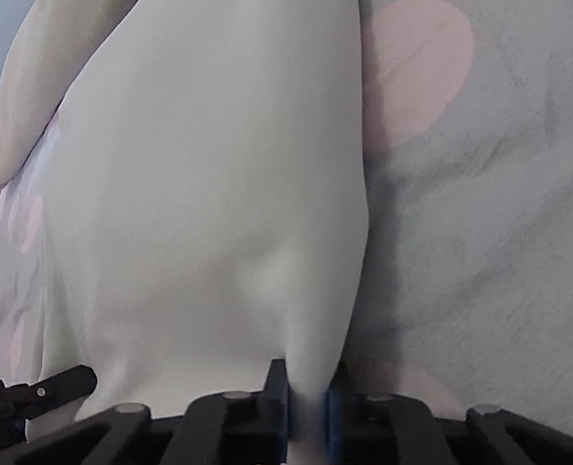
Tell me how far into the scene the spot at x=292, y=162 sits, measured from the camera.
0.152 m
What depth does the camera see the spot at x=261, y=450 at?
0.090 m
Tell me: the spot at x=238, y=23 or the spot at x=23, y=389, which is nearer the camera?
The spot at x=238, y=23
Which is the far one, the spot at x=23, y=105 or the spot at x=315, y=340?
The spot at x=23, y=105
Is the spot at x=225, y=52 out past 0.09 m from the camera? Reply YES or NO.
YES
